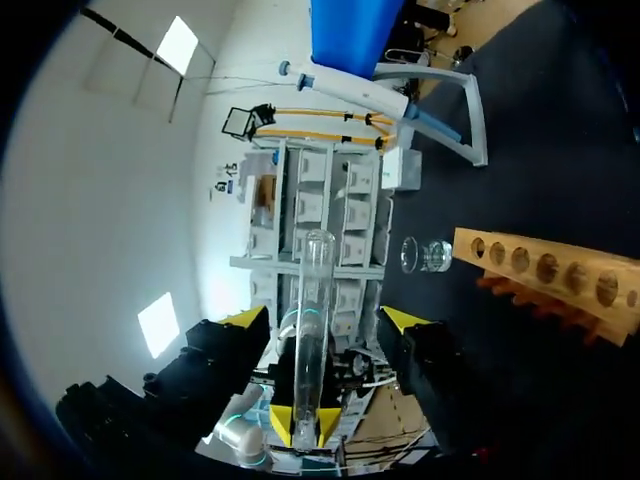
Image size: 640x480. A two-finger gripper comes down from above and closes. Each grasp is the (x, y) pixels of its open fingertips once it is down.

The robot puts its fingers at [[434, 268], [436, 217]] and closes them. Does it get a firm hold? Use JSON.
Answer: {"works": false, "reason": "slips"}

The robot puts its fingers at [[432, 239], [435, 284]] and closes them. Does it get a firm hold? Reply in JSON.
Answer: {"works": false, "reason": "slips"}

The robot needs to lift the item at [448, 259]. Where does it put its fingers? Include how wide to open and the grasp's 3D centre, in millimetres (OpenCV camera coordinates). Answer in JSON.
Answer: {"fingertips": [[421, 278], [424, 232]], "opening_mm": 85, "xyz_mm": [180, 40, 355]}

